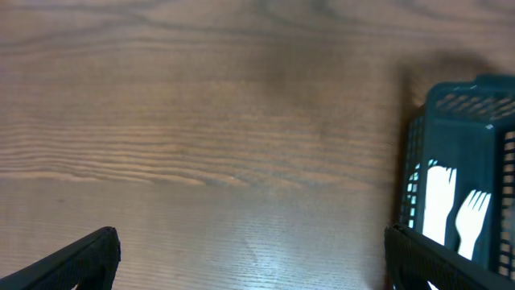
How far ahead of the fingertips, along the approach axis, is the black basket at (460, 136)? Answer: 21.6 cm
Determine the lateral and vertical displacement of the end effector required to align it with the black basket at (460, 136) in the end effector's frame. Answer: 24.3 cm right, then 5.6 cm down
